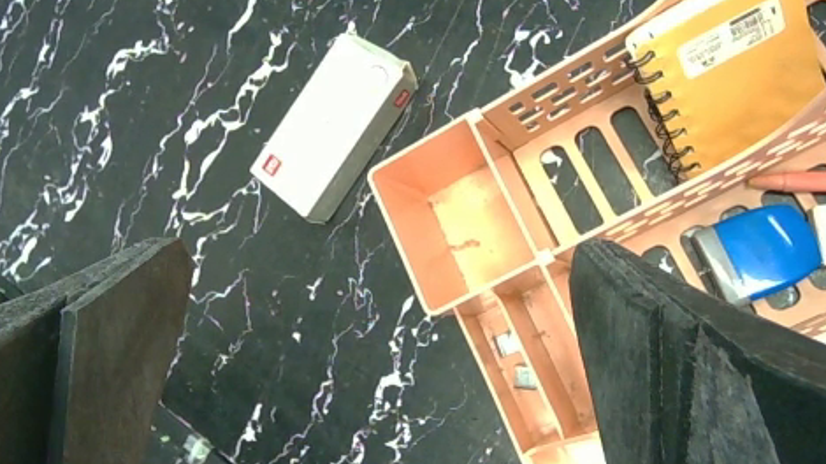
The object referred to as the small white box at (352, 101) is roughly 0.116 metres long.
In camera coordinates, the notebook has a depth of 0.334 metres.
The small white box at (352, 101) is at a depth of 0.440 metres.
